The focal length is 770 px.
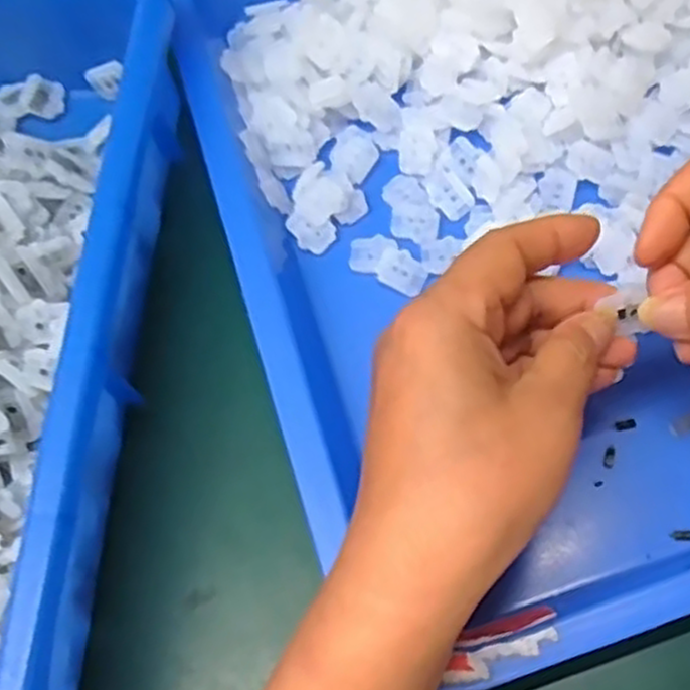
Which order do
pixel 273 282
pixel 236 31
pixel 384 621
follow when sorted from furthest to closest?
pixel 236 31
pixel 273 282
pixel 384 621

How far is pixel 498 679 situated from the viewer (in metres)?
0.248

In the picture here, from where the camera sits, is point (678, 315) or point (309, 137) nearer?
point (678, 315)

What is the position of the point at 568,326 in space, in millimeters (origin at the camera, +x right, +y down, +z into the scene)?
(76, -6, 255)

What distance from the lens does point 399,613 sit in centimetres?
20.4

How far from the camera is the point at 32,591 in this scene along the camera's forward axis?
0.863ft

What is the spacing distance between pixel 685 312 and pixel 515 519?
10.5 centimetres

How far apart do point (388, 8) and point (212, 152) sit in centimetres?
11.2

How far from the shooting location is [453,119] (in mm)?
384

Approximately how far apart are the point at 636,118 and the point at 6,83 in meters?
0.306

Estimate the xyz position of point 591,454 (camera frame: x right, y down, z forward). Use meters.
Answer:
(0.104, 0.045, 0.308)

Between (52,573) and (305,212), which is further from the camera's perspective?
(305,212)

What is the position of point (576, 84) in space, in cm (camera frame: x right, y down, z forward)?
(11.0, -11.9, 36.5)

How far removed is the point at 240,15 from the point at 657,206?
0.261 meters

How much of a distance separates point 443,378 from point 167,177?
0.230 m

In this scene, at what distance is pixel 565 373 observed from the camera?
0.772 ft

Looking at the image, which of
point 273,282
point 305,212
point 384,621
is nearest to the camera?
point 384,621

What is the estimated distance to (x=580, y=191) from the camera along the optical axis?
36.0 cm

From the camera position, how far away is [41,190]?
388 millimetres

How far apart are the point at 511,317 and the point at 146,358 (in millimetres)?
180

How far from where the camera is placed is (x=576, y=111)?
35.9cm

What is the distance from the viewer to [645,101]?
1.201ft

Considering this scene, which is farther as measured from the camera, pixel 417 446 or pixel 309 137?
pixel 309 137
